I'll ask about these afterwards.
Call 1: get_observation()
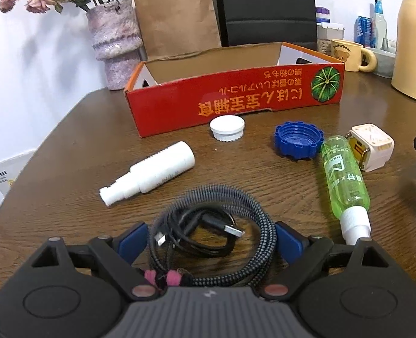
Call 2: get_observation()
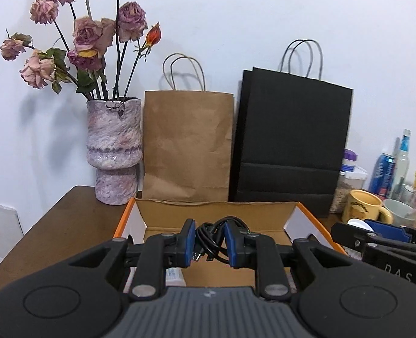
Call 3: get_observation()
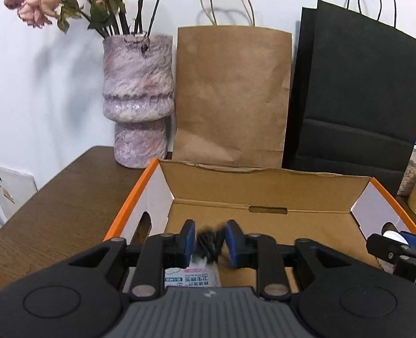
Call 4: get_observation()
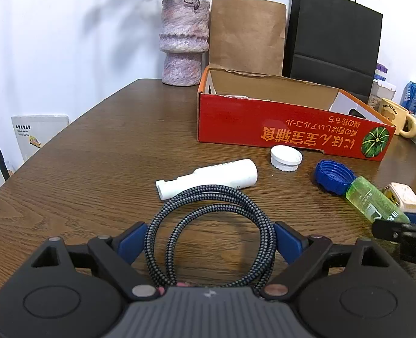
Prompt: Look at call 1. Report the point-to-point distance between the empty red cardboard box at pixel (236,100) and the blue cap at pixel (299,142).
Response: 109 millimeters

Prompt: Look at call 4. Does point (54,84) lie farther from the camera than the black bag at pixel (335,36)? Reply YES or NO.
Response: YES

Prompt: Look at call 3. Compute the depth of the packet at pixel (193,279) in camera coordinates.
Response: 164 millimeters

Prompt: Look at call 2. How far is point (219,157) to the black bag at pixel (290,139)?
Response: 160 millimeters

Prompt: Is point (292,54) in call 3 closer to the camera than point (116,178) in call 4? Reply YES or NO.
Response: NO

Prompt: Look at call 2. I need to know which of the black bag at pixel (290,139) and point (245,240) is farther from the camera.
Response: The black bag at pixel (290,139)

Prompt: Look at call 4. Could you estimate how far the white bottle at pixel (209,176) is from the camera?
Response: 204 millimeters

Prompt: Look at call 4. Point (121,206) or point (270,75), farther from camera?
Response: Point (270,75)

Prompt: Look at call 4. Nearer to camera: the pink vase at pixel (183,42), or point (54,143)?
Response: Point (54,143)

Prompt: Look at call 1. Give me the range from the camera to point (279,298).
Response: 56 millimeters

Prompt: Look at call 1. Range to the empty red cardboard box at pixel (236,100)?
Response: 288 millimeters

